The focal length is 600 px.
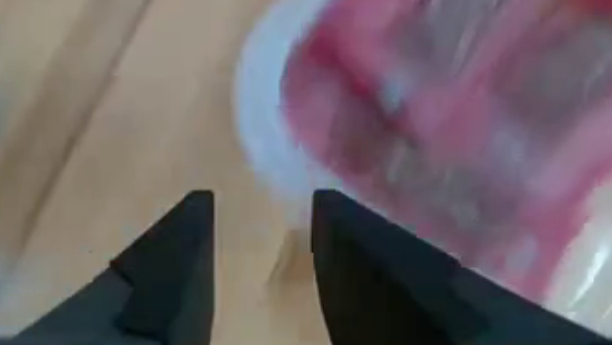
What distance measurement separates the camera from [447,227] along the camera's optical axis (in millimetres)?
206

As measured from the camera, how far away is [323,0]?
0.19m

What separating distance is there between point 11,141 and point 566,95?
182 millimetres

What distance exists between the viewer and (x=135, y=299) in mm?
65

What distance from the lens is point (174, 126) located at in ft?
0.57

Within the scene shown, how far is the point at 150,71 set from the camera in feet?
0.56

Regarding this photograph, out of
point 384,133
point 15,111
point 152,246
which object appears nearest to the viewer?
point 152,246

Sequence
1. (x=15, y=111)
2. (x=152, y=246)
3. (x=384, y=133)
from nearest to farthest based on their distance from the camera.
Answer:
(x=152, y=246), (x=15, y=111), (x=384, y=133)

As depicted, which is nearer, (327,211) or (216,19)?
(327,211)

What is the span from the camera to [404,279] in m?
0.07

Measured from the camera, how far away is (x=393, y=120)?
0.20 m

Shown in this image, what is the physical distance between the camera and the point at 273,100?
0.608 ft

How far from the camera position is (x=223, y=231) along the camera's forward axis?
182 mm

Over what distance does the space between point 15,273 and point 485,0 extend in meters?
0.17

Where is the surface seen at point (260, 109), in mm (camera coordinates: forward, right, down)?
(184, -14, -19)

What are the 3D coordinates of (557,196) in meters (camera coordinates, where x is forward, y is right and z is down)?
(0.219, 0.084, 0.007)

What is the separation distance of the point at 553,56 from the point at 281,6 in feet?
0.32

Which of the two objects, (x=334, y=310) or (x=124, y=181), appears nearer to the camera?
(x=334, y=310)

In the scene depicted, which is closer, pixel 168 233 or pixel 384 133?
pixel 168 233

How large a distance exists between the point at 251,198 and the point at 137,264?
0.11 meters

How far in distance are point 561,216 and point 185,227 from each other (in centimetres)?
17.0

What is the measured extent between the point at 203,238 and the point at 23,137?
0.10 metres

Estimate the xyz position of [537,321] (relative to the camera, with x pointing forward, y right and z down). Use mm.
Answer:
(67, 23, 15)
